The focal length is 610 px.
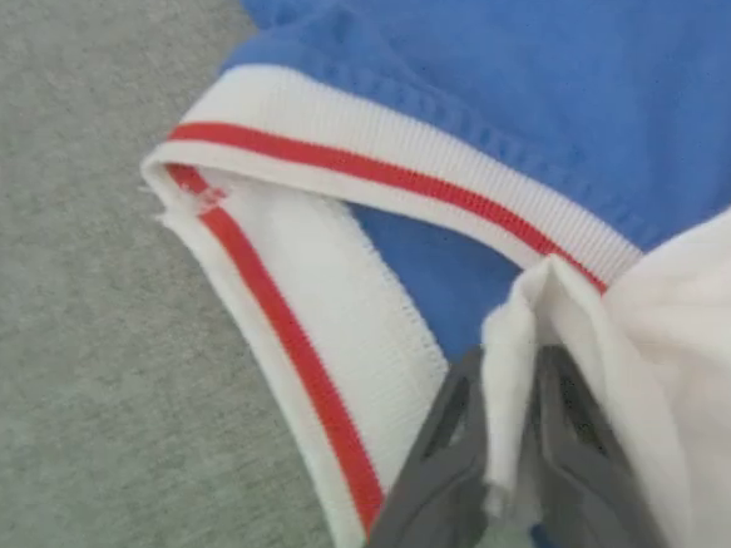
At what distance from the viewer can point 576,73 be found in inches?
5.29

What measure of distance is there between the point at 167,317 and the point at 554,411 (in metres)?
0.071

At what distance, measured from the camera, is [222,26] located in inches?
6.31

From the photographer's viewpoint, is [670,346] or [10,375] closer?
[670,346]

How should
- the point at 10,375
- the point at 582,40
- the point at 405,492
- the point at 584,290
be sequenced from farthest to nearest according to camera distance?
the point at 582,40 > the point at 10,375 > the point at 584,290 > the point at 405,492

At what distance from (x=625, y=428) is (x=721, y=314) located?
0.100ft

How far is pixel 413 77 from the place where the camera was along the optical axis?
129mm

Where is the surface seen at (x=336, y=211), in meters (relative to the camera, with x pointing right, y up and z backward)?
(-0.005, 0.012, -0.121)

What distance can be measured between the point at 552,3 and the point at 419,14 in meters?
0.032

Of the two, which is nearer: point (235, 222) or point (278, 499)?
point (278, 499)

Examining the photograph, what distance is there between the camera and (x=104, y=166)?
0.461 ft

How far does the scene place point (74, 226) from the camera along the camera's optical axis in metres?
0.133

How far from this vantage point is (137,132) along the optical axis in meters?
0.144

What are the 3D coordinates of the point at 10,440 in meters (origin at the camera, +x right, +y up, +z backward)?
(-0.055, -0.027, -0.112)

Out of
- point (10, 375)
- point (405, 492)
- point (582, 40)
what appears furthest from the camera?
point (582, 40)

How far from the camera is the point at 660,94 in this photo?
0.423 feet

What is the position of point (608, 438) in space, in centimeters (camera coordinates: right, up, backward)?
(3.2, -2.2, -7.8)

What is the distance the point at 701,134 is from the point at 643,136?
0.014 metres

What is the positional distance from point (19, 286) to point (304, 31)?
70mm

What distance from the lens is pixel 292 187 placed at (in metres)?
0.120

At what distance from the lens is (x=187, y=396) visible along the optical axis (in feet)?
0.364

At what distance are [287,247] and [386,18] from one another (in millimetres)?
65

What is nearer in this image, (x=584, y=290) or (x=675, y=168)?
(x=584, y=290)
